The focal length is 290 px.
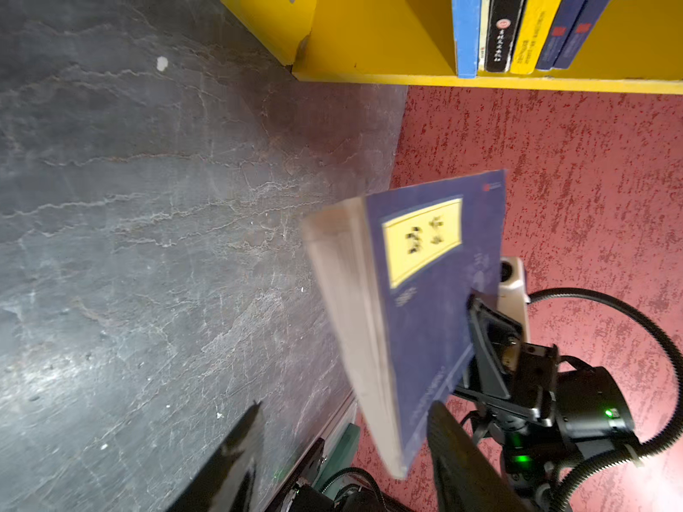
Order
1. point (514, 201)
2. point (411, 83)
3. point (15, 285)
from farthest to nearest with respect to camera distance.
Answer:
point (514, 201)
point (411, 83)
point (15, 285)

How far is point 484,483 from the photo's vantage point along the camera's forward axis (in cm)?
6.2

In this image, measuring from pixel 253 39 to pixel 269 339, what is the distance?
0.793 ft

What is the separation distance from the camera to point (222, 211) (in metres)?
0.207

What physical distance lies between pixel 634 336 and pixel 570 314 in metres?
0.094

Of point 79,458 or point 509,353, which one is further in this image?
point 509,353

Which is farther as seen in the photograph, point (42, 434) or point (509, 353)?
point (509, 353)

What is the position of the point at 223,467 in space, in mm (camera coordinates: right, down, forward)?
(-28, 47, 69)

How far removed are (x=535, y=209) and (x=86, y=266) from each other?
622mm

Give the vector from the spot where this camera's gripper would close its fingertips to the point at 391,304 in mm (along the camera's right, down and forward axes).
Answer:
(23, -28, 45)

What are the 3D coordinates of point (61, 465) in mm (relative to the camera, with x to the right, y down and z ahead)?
(-144, 101, 151)

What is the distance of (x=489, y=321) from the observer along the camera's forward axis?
0.237m

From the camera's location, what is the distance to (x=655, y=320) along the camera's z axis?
1.540 ft

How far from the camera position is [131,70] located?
0.139m

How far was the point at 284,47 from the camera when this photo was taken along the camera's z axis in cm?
21.4

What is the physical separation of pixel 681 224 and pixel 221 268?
0.670 metres

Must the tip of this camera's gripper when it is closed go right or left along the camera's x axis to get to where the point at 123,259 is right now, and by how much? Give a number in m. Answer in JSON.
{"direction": "left", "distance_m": 0.117}

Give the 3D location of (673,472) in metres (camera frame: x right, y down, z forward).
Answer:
(0.564, 0.344, 0.479)

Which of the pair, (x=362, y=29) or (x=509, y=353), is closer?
(x=362, y=29)

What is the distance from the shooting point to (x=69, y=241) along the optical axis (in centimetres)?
13.3

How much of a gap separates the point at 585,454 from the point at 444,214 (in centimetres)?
27.3

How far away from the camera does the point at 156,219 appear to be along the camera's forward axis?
0.546 feet

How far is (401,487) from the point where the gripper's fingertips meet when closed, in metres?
0.778

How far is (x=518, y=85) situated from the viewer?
18.2 cm

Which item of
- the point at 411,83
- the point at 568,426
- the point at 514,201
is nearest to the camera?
the point at 411,83

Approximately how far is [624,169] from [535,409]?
47.3 cm

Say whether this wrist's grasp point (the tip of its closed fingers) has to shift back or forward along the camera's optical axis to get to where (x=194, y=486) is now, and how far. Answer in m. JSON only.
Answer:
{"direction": "back", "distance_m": 0.030}
